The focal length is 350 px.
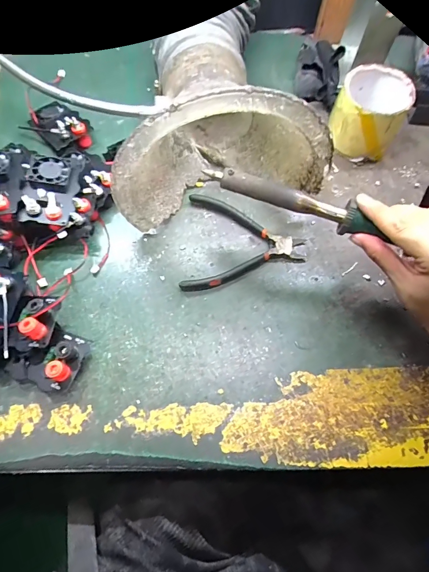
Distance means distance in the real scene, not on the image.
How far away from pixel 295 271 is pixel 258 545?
0.299 m

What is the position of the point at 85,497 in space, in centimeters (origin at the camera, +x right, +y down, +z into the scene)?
(-13.6, 22.4, 37.1)

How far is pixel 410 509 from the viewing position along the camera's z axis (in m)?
0.422

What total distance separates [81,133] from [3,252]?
0.179 m

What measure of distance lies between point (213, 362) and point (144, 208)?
181mm

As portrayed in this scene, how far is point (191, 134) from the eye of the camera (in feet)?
1.465

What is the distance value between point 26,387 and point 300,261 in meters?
0.317

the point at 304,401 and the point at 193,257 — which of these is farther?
the point at 193,257

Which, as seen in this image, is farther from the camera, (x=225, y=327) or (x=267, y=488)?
(x=267, y=488)

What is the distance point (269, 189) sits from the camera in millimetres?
329

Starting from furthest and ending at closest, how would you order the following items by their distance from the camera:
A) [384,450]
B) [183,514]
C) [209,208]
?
[209,208], [183,514], [384,450]

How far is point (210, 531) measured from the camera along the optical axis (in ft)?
1.181

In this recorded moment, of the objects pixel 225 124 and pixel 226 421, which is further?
pixel 225 124

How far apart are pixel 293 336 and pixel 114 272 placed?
0.682ft

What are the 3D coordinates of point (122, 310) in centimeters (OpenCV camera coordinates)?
(-9.9, 2.6, 37.8)

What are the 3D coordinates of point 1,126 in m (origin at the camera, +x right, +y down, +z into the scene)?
(-0.286, -0.215, 0.471)

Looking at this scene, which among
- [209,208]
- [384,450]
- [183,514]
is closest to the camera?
[384,450]

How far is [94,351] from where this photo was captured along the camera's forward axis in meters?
0.361

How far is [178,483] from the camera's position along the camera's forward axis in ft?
1.218

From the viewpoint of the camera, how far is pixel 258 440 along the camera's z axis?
12.98 inches

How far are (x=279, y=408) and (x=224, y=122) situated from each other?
1.173 ft

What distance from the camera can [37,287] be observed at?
382 millimetres

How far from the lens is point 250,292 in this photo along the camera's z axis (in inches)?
15.14
